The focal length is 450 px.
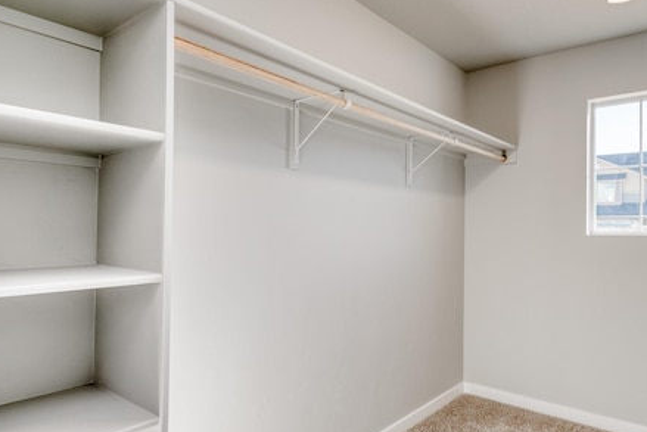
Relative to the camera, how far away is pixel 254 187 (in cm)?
197

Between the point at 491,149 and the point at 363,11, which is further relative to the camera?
the point at 491,149

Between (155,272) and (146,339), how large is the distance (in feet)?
0.61

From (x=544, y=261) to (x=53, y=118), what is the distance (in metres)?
2.96

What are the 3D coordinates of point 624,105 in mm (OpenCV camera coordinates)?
(2024, -746, 2773)

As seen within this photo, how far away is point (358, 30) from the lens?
2.49 metres

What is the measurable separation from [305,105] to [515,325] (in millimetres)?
2240

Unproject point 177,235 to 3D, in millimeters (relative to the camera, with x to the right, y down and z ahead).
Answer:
(-523, 72, 1715)

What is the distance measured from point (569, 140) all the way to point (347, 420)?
2.32 metres

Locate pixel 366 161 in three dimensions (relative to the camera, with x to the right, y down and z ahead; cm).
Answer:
(25, -31, 250)

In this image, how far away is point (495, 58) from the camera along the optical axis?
10.3 ft

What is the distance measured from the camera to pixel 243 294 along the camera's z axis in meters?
1.93

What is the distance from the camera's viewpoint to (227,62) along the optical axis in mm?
1573

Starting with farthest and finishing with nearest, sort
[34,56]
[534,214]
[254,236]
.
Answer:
[534,214]
[254,236]
[34,56]

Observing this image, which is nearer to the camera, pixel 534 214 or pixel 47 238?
pixel 47 238

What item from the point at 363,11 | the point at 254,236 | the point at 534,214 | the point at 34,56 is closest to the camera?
the point at 34,56

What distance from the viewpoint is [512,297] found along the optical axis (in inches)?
124

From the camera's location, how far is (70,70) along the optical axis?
143 cm

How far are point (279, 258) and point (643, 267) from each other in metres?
2.28

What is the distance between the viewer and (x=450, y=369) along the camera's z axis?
325 centimetres

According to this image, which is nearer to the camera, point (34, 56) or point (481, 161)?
point (34, 56)

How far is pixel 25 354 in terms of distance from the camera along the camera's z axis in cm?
136

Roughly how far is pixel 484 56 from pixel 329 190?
1.75 meters
